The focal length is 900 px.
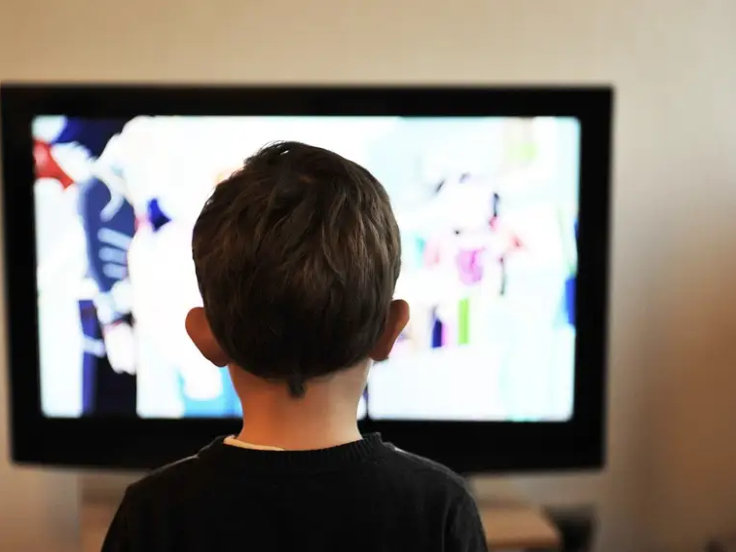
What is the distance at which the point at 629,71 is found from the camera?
1691 mm

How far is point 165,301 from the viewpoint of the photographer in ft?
4.62

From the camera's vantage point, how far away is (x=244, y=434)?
808 mm

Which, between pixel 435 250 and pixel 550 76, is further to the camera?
pixel 550 76

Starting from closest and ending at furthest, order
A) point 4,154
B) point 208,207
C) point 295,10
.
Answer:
1. point 208,207
2. point 4,154
3. point 295,10

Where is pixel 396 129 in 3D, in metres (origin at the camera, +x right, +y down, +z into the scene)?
(0.04, -0.23, 1.40)

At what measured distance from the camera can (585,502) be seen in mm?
1779

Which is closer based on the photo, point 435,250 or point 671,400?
point 435,250

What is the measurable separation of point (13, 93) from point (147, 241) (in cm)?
31

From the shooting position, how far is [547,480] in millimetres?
1763

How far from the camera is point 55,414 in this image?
56.8 inches

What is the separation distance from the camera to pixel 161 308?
141 centimetres

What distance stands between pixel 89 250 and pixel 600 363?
0.84m

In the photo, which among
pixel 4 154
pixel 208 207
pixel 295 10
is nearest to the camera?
pixel 208 207

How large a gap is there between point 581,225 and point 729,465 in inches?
27.0

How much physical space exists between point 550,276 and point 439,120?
0.31 metres

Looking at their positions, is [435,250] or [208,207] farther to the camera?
[435,250]

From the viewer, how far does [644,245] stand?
1713 mm

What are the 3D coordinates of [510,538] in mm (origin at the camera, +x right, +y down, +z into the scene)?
(229, 423, 1457)

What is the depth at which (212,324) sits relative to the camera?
814 mm

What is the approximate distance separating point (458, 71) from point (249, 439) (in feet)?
3.43

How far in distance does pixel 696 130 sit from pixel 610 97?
1.24 ft

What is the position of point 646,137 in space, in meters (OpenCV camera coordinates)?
(0.52, -0.26, 1.70)
